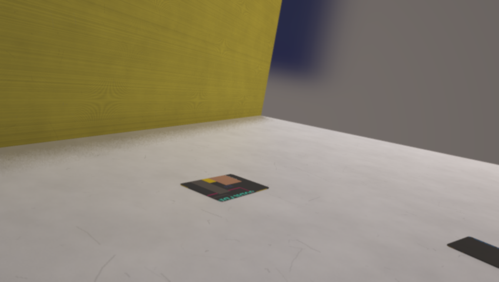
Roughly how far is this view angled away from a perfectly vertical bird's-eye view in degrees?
81°

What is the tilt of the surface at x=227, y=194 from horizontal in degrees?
0°

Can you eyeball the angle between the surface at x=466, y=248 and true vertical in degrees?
90°

